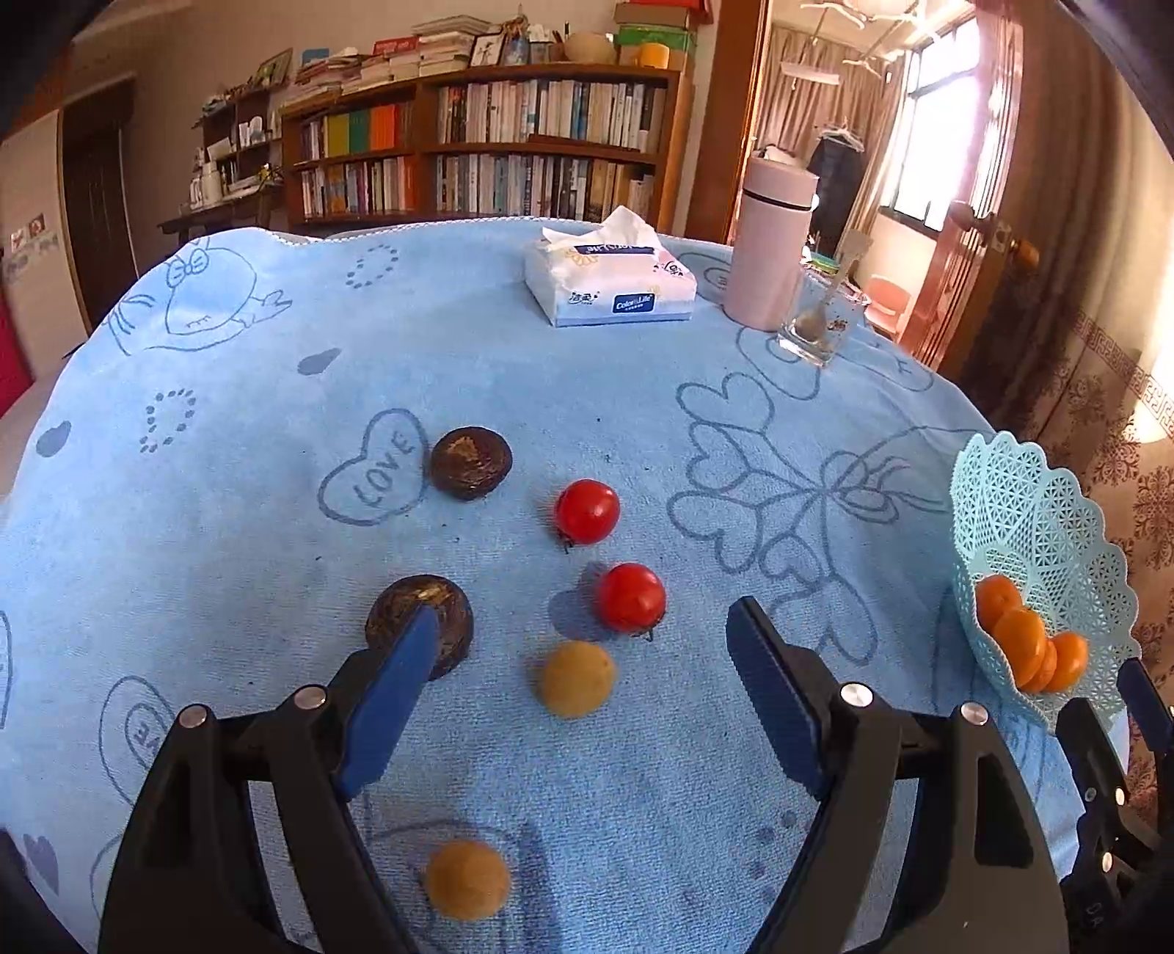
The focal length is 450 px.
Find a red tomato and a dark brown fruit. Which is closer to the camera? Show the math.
Red tomato: pixel (632, 596), depth ≈ 16.3 cm
Dark brown fruit: pixel (470, 463), depth ≈ 20.0 cm
Compare the depths: 16.3 < 20.0
Closer: red tomato
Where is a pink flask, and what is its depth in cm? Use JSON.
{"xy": [771, 250], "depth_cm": 32.4}
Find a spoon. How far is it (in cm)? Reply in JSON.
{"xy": [811, 331], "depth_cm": 34.8}
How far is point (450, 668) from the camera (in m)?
0.148
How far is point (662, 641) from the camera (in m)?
0.172
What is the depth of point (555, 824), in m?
0.118
